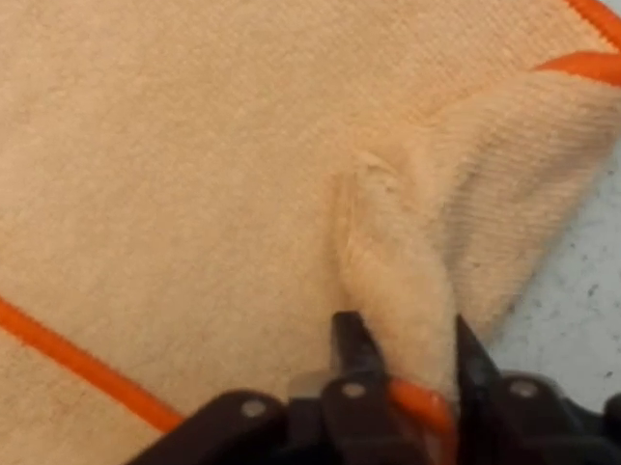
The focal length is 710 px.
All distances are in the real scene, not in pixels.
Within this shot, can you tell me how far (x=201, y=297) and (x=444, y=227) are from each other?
63 mm

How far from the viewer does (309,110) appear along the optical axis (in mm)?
179

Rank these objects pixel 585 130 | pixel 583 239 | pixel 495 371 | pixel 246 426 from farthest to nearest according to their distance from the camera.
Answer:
pixel 583 239
pixel 585 130
pixel 495 371
pixel 246 426

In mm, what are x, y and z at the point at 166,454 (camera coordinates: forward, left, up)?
(105, 22, -34)

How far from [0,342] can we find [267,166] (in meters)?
0.081

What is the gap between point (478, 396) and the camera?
0.446 ft

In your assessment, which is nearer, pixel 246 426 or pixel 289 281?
pixel 246 426

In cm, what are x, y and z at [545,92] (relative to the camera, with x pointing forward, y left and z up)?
(16.6, -5.3, 3.2)

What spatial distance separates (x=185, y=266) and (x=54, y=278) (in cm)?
3.3

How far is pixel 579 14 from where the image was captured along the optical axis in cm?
18.3

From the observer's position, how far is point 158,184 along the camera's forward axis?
6.94 inches

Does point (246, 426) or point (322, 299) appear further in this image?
point (322, 299)

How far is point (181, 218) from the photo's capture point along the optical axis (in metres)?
0.178

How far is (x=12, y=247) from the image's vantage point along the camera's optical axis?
0.569 feet

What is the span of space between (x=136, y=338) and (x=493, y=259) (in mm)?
92

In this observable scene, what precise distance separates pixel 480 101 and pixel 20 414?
138mm

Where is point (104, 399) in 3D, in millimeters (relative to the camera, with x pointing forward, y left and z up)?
(179, 53, -44)

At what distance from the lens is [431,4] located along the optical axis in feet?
0.589

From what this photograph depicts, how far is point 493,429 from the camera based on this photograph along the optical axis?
127 mm

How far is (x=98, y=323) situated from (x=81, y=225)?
2.6cm

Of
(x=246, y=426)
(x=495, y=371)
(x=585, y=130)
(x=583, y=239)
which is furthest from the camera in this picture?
(x=583, y=239)

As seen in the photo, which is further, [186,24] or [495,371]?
[186,24]

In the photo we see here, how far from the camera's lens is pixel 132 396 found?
0.180 meters
